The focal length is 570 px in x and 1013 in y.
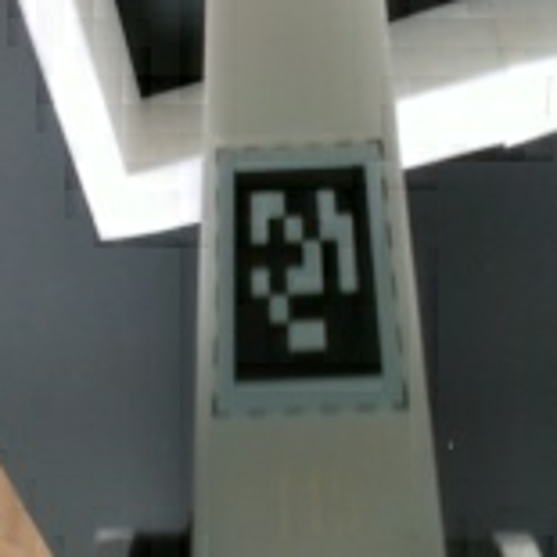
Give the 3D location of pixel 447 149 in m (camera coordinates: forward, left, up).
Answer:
(0.228, -0.067, 0.029)

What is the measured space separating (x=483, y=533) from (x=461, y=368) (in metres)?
0.112

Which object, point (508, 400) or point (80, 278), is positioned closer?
point (80, 278)

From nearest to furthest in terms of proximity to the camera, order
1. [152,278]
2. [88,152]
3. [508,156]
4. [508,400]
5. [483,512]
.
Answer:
[88,152] → [508,156] → [152,278] → [508,400] → [483,512]

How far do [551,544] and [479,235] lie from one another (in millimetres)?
195

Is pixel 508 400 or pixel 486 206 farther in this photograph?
pixel 508 400

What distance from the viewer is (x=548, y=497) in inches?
15.24

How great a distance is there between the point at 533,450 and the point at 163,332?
0.236 meters

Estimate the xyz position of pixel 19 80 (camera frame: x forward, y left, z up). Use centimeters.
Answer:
(25.8, 11.8, 5.1)

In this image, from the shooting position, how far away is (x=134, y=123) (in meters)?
0.249

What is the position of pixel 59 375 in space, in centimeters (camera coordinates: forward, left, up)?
(34.9, 13.5, -3.4)

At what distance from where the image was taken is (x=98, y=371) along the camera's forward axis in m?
0.347

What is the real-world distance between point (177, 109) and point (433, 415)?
0.642 feet

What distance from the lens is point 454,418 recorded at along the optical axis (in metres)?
0.354

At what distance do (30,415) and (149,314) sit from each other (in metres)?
0.105

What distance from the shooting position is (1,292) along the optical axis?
31.9cm

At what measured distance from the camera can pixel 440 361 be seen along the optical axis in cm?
33.2

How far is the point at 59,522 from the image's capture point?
425mm

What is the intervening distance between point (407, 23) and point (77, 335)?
0.213 meters

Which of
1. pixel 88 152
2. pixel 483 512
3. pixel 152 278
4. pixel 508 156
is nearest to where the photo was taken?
pixel 88 152

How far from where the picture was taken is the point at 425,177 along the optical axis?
0.905 ft

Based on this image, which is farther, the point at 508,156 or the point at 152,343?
the point at 152,343

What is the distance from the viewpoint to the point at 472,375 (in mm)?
336
